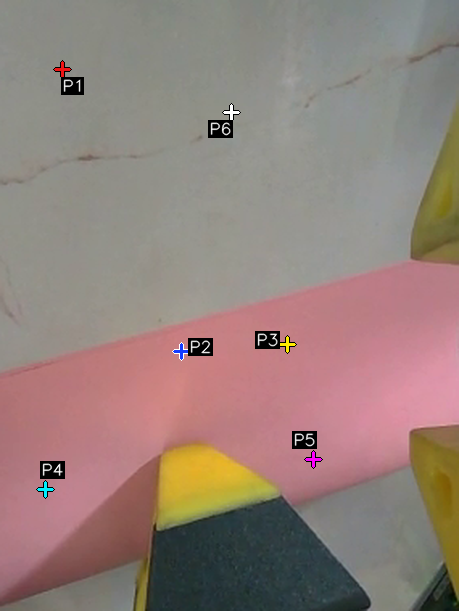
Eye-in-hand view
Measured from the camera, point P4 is 200 mm away.
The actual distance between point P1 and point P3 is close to 106 mm.
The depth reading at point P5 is 249 mm.
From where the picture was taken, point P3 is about 192 mm away.
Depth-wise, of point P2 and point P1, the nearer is point P1.
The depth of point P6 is 131 mm.
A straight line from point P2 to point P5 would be 99 mm long.
